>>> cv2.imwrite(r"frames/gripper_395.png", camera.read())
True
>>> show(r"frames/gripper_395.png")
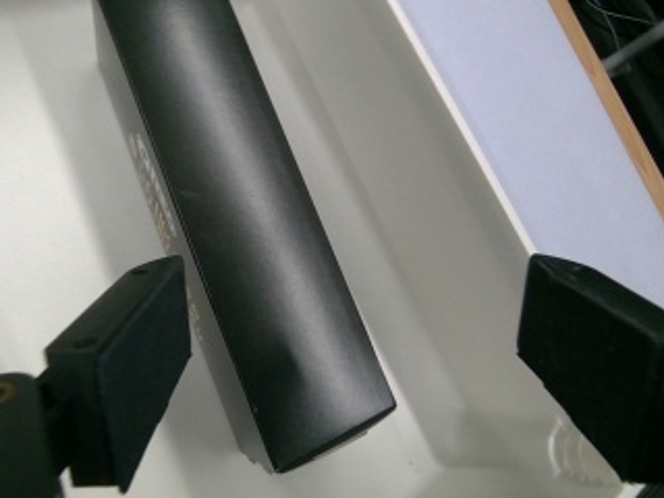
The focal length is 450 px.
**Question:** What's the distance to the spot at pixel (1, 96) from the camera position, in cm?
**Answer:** about 18.3 cm

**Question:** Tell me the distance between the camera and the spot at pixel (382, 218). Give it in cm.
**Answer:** about 22.8 cm

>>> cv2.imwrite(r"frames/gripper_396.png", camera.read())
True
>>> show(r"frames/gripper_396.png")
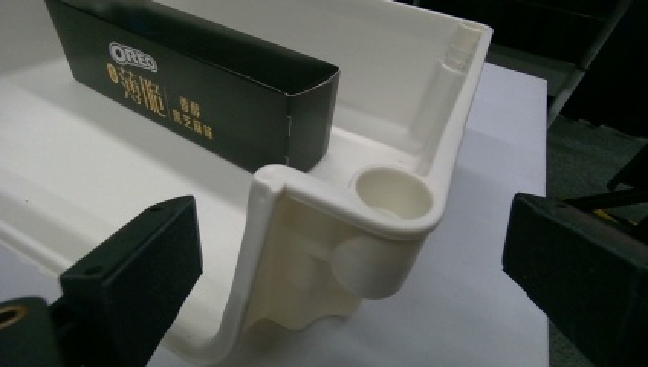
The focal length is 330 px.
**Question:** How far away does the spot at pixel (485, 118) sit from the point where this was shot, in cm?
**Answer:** about 29.1 cm

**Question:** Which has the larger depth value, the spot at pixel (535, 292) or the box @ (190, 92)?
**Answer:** the box @ (190, 92)

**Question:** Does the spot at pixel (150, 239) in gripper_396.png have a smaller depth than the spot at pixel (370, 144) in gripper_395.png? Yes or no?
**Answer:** yes

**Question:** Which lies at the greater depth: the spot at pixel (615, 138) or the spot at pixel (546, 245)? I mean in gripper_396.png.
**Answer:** the spot at pixel (615, 138)

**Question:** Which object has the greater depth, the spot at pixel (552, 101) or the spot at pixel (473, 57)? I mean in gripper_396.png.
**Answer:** the spot at pixel (552, 101)

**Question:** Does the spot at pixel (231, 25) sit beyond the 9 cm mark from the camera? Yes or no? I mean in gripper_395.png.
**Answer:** yes

